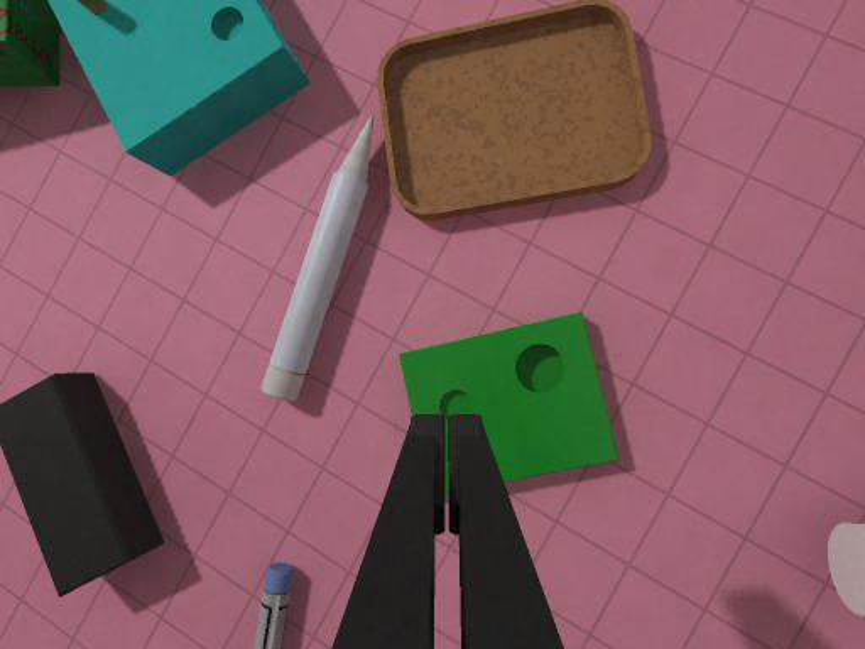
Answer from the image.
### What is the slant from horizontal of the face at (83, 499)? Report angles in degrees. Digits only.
0

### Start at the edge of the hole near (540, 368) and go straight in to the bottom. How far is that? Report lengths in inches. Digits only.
0.3

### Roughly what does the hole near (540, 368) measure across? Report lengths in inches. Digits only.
0.8

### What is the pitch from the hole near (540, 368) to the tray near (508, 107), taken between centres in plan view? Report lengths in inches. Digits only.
4.4

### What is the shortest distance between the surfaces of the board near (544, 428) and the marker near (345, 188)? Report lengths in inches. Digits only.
1.5

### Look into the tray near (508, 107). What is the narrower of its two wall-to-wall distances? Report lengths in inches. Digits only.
3.0

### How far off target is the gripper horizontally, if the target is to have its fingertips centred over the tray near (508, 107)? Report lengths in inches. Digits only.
4.9

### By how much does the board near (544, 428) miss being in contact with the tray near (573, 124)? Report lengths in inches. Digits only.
2.0

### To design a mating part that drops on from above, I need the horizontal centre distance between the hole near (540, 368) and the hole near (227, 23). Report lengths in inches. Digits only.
7.8

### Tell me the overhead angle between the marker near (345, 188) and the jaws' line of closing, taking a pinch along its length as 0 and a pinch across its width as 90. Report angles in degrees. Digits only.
71

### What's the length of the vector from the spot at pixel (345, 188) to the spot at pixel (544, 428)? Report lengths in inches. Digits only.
5.3

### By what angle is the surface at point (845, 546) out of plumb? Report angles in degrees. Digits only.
0

